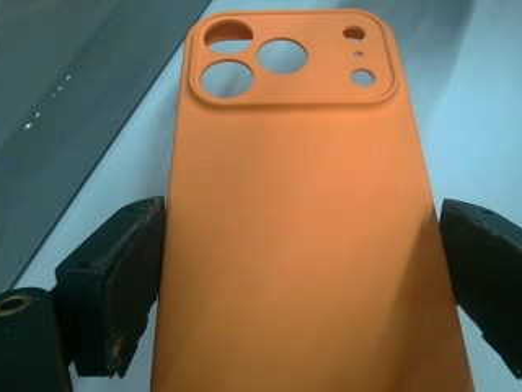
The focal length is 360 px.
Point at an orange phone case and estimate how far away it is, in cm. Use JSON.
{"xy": [307, 306], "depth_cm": 7.7}
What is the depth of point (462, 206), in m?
0.084
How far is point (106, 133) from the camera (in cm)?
15.5
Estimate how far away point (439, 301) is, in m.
0.078
